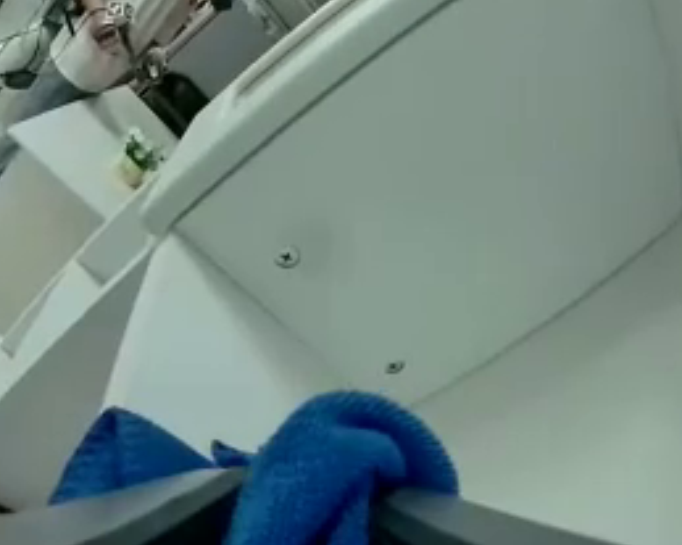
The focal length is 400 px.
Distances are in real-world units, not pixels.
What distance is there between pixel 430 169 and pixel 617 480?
220 millimetres

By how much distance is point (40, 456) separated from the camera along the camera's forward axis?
0.901 ft

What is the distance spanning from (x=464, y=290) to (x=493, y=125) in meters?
0.111

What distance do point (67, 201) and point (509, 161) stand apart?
3.782ft

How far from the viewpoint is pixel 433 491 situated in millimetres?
97

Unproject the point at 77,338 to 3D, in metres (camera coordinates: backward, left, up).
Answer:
(-0.222, 0.170, -0.043)

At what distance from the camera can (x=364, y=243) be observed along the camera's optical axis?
0.229 m

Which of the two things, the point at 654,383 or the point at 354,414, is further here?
the point at 654,383

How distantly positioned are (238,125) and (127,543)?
17.2 centimetres

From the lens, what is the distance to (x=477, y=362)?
0.312 m

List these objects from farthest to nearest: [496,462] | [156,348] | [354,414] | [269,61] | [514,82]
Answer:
[269,61], [496,462], [514,82], [156,348], [354,414]

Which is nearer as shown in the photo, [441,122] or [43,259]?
[441,122]

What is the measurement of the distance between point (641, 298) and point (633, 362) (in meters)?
0.052

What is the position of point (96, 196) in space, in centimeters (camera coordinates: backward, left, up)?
(-102.5, 71.6, 23.0)

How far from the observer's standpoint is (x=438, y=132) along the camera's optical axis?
0.202 metres

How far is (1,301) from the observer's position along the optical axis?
3.514 ft

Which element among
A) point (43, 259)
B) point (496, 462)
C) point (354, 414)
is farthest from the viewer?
point (43, 259)

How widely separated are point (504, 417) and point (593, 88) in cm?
22.7

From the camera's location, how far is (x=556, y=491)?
0.737 ft

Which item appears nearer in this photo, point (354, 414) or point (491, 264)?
point (354, 414)

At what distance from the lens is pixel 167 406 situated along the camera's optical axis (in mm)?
130

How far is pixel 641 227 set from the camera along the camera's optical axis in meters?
0.274

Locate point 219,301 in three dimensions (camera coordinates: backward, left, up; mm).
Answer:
(-203, 64, -15)
